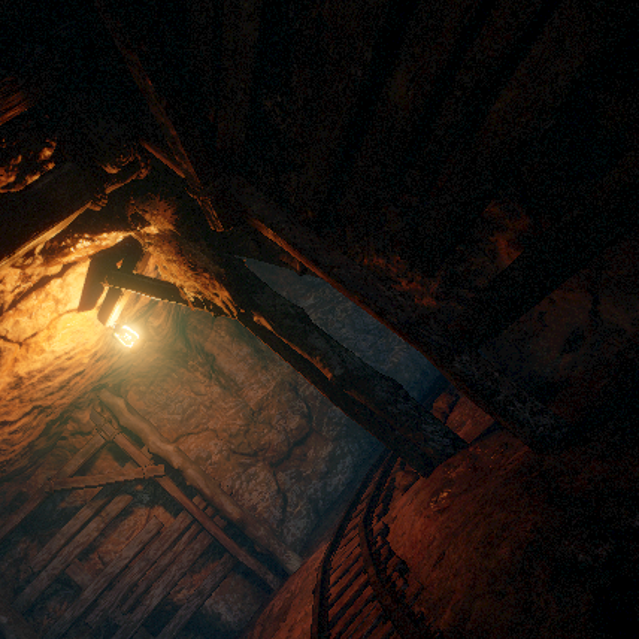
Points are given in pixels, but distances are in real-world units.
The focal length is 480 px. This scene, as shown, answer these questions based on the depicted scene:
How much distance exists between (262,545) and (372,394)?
4323 millimetres

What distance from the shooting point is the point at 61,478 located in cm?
727

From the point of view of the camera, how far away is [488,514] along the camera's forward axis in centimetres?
289

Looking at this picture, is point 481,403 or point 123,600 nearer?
point 481,403

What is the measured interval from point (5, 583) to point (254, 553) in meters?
4.17

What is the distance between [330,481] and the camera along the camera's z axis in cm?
938

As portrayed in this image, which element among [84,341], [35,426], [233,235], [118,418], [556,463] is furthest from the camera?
[118,418]

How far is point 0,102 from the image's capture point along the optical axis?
307 cm

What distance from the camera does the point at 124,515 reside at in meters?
7.69

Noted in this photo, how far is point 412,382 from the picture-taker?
404 inches

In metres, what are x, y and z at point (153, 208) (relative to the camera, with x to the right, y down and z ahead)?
(-1.51, -0.99, 4.32)

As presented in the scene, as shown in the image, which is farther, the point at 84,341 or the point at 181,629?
the point at 181,629

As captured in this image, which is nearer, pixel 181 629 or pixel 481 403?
pixel 481 403

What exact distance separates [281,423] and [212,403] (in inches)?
56.1

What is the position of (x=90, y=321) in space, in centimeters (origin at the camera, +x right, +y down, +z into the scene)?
(-309, 3, 616)

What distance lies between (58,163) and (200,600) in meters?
6.75

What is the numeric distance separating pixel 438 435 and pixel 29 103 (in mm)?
4349

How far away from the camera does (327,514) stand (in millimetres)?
8768

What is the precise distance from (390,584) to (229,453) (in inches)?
237

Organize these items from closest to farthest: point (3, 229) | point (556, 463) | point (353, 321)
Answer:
point (556, 463) → point (3, 229) → point (353, 321)

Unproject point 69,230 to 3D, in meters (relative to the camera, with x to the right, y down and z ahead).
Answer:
(-2.40, -0.85, 4.47)

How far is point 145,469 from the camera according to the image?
749 centimetres

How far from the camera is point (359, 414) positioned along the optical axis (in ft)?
16.4
